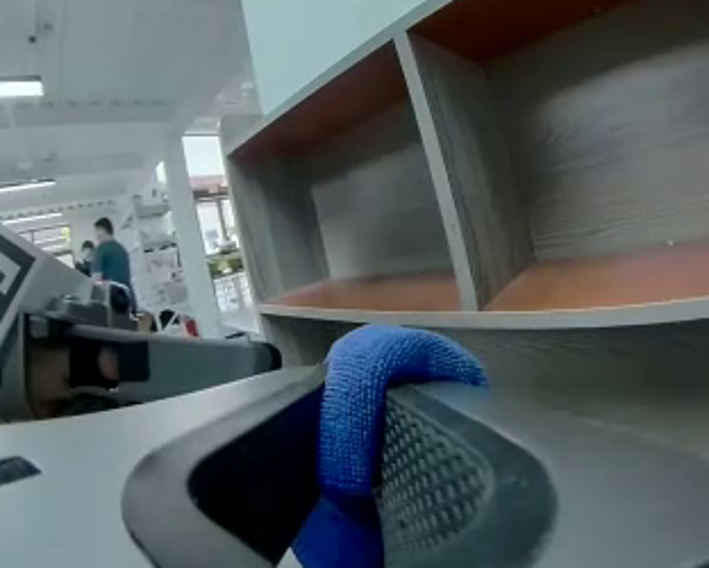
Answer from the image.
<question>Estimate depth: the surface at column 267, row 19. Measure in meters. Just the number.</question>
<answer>0.48</answer>
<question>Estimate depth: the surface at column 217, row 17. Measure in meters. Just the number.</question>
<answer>1.90</answer>
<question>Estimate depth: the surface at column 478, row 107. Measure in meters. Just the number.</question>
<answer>0.26</answer>
